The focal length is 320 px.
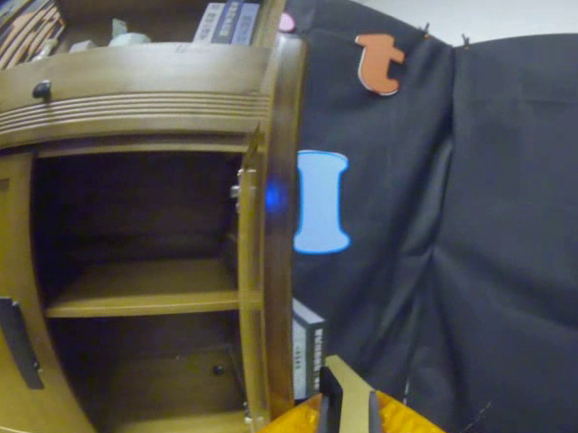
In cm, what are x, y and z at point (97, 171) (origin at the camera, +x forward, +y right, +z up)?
(63.1, -44.2, 13.5)

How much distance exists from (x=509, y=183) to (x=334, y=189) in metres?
0.470

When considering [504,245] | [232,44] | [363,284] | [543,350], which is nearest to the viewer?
[232,44]

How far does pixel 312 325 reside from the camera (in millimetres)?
506

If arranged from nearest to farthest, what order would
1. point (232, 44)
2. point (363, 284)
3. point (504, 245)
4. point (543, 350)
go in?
point (232, 44) → point (543, 350) → point (504, 245) → point (363, 284)

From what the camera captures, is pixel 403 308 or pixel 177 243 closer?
pixel 177 243

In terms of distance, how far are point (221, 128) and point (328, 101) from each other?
1.889 feet

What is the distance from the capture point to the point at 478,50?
0.829 m

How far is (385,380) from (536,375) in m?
0.491

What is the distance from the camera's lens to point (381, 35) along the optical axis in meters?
0.908

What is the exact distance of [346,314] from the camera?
2.684ft

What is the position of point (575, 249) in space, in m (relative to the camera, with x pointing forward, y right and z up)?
(0.492, 0.634, -0.054)

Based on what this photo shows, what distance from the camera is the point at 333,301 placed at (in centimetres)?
80.5

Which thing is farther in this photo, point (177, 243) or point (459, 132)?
point (459, 132)

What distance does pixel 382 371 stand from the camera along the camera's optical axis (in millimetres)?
848

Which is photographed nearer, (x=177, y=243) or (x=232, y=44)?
(x=232, y=44)

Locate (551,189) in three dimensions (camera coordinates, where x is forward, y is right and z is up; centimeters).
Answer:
(57.3, 62.2, 10.9)

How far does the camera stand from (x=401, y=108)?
0.894 meters

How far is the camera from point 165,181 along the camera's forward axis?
682 millimetres

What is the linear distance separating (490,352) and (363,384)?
35.7cm

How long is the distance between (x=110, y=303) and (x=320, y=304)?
1.791 ft

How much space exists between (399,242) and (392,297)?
18.8 centimetres

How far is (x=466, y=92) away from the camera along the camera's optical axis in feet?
2.809
